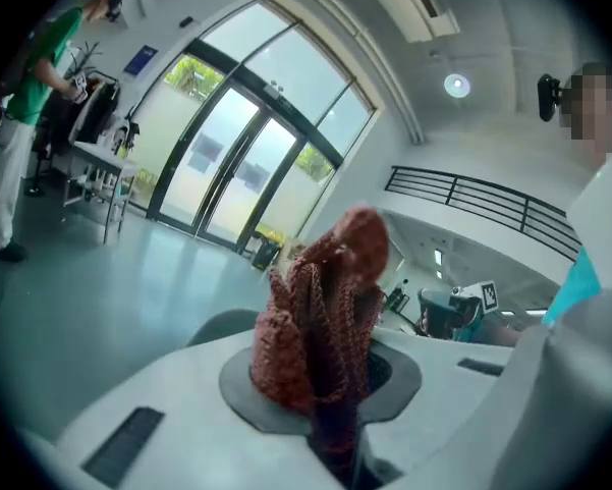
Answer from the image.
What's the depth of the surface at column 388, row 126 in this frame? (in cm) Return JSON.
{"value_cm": 291}

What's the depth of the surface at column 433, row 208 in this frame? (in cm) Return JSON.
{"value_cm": 240}

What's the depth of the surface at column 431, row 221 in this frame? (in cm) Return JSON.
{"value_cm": 237}

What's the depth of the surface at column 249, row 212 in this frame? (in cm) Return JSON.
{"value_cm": 262}

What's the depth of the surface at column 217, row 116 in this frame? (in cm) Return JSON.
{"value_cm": 173}

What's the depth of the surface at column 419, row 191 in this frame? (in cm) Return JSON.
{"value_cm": 284}

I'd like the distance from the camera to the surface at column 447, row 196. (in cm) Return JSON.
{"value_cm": 231}

